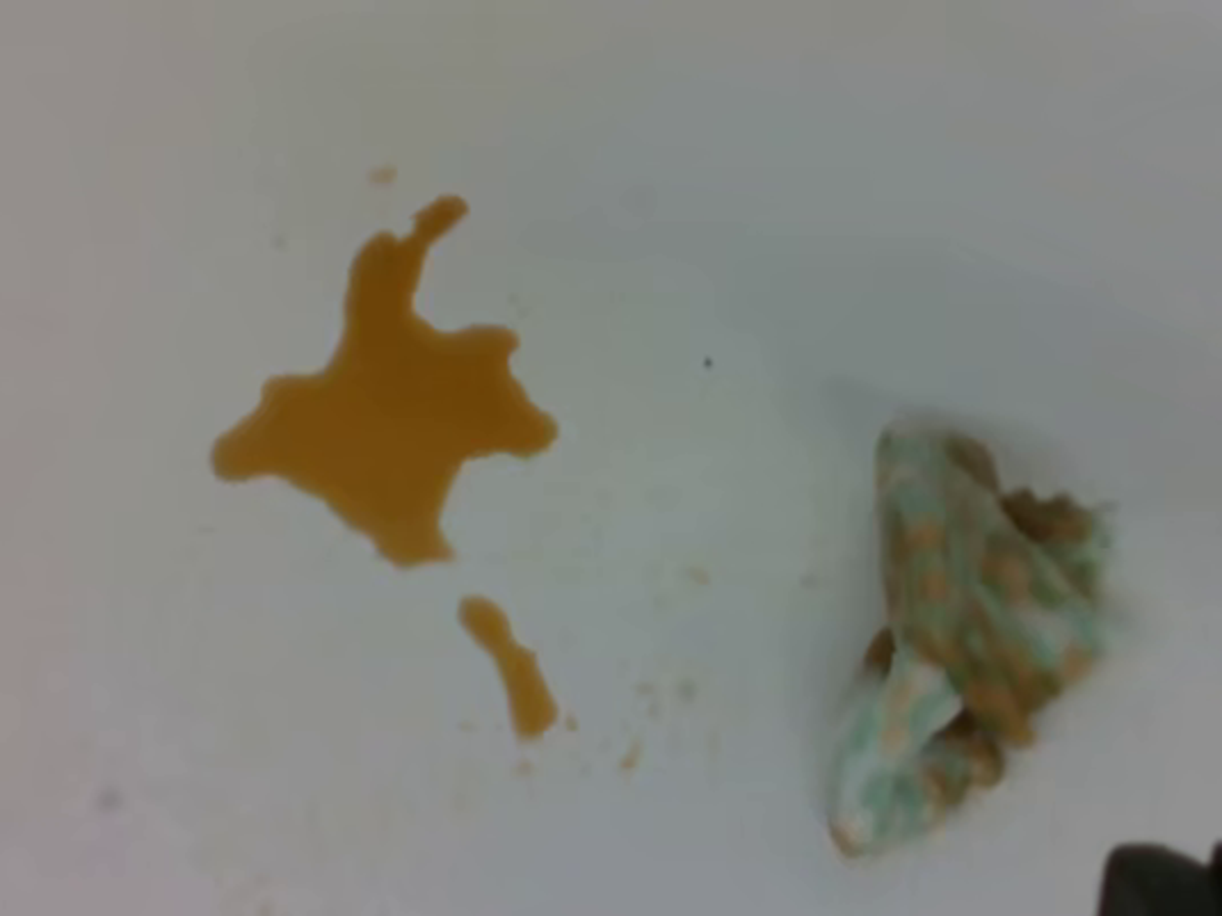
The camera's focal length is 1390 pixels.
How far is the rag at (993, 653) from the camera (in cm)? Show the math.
Physical span ≈ 5.9 cm
Opposite edges: (872, 637), (1089, 667)
Apparent span = √((1089 − 872)² + (667 − 637)²) = 219 px
Depth = focal length × physical span / apparent span = 1390 × 5.9 / 219 = 37.4 cm
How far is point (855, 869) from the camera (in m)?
0.377
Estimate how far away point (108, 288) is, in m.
0.447
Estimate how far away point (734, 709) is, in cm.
39.4
